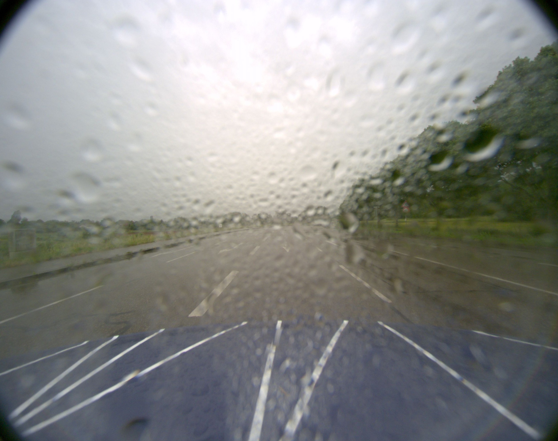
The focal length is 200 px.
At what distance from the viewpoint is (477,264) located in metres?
6.79

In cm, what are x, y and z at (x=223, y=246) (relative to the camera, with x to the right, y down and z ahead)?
(-396, 165, 1370)

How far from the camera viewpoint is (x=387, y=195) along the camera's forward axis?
95.8ft

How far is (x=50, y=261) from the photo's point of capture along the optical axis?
8647mm

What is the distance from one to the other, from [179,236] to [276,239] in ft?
35.5

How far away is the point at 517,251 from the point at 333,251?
8767 mm

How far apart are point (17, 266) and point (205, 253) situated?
22.6 ft

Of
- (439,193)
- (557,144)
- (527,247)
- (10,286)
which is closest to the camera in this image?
(10,286)

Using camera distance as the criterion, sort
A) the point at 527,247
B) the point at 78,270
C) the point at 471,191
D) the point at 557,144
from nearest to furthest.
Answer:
the point at 78,270 → the point at 527,247 → the point at 557,144 → the point at 471,191

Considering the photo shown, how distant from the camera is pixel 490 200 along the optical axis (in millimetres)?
72916

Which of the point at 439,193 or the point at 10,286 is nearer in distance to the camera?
the point at 10,286

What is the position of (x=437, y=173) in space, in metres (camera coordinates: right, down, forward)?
(15.21, -4.70, 18.95)

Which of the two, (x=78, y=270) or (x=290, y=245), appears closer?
(x=78, y=270)

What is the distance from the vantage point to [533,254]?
8.96 m

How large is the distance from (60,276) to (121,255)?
352 cm

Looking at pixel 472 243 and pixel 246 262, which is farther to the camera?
pixel 472 243

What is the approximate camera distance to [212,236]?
22.5 metres

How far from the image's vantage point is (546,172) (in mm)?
12348

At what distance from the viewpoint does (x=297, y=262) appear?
7.90 meters

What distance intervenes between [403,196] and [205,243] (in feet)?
88.1

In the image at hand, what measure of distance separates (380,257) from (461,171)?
13402mm

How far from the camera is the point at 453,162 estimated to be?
48.4 feet

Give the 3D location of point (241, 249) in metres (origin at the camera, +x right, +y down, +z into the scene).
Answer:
(-2.43, 1.62, 12.14)
